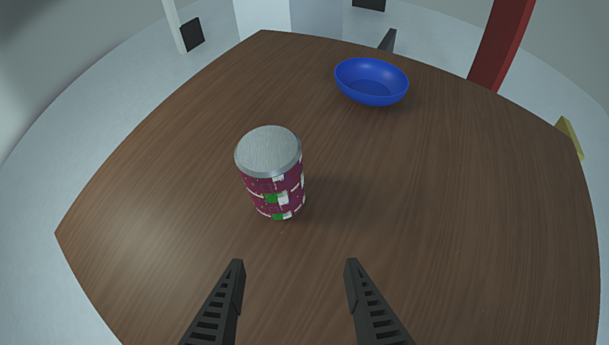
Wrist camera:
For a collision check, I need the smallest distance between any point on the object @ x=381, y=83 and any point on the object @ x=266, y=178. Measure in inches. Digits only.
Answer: 8
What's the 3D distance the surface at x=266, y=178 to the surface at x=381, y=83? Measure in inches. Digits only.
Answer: 16
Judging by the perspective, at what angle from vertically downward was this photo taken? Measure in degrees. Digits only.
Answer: 35
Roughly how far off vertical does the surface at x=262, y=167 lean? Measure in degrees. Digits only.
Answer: 90
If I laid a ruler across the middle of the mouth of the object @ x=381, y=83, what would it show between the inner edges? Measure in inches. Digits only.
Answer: 6
